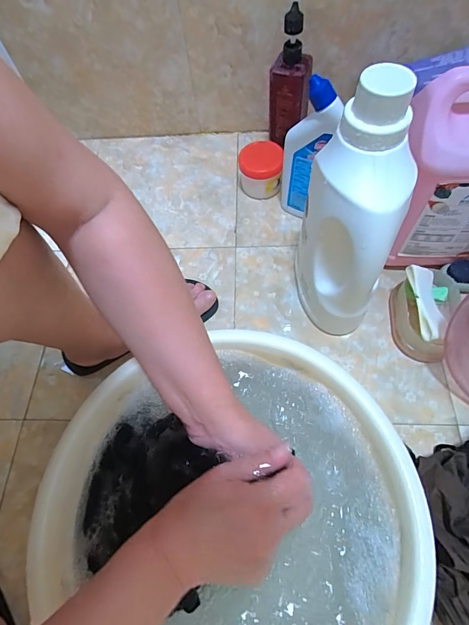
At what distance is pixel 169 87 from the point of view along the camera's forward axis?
0.680m

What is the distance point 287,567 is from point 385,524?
100 mm

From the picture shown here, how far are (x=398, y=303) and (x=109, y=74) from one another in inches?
25.67

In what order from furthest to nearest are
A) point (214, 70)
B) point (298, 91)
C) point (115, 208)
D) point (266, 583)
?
point (214, 70), point (298, 91), point (266, 583), point (115, 208)

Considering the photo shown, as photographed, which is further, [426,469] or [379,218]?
[426,469]

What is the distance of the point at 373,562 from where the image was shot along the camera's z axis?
12.72 inches

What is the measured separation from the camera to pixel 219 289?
0.596 meters

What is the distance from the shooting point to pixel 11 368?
0.555 meters

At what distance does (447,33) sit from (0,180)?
732mm

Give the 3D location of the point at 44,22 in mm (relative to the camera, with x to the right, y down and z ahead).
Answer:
(-311, -475, 584)

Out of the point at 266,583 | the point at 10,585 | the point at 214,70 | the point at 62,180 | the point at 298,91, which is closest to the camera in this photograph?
the point at 62,180

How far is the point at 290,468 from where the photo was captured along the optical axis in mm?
271

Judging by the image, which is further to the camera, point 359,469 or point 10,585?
point 10,585

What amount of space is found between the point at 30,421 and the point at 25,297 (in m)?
0.315

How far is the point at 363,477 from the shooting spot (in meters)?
0.358

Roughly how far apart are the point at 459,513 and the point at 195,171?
0.682 metres

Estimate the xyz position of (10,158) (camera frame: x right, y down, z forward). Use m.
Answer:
(-0.124, -0.086, 0.198)

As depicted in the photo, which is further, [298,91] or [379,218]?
[298,91]

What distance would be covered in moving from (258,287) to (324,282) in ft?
0.474

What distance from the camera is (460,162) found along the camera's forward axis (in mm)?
395

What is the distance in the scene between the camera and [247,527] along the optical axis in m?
0.244

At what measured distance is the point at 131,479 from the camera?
14.50 inches

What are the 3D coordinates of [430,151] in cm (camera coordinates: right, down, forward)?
(22.0, -18.1, 40.1)
